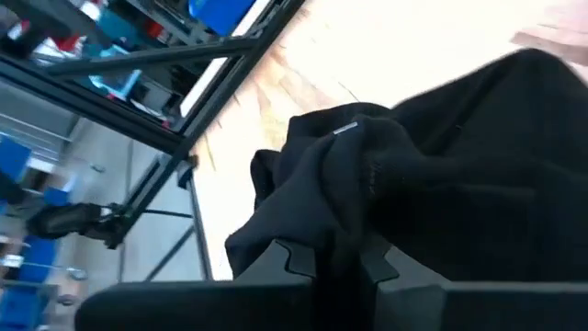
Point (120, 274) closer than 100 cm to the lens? nope
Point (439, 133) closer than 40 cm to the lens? yep
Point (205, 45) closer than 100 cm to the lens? yep
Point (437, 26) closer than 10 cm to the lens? nope
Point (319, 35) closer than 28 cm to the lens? nope
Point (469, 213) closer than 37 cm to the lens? yep
